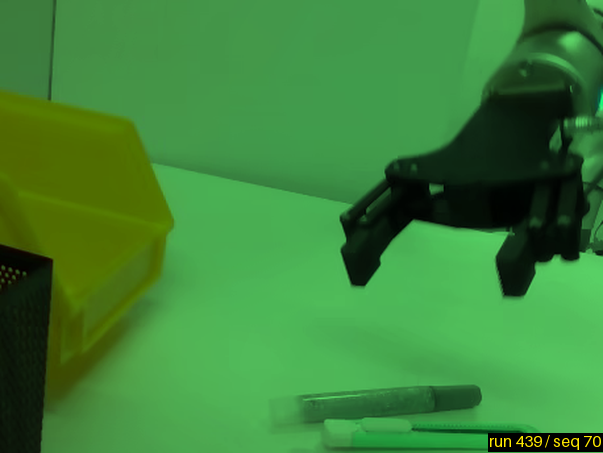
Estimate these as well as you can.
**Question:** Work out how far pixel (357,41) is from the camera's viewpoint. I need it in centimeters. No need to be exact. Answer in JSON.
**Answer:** {"result_cm": 76}

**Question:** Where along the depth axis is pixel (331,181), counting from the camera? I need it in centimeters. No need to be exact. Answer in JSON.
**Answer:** {"result_cm": 81}

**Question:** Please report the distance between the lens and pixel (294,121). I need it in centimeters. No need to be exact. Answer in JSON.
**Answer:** {"result_cm": 79}

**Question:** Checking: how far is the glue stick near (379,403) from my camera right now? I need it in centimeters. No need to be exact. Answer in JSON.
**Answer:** {"result_cm": 44}

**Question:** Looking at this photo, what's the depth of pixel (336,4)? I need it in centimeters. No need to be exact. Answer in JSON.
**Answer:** {"result_cm": 75}

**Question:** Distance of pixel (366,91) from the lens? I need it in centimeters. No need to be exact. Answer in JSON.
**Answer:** {"result_cm": 78}

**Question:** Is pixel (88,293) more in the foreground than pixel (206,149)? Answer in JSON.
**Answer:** {"result": true}

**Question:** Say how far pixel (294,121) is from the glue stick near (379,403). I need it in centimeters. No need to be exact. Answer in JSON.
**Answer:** {"result_cm": 41}

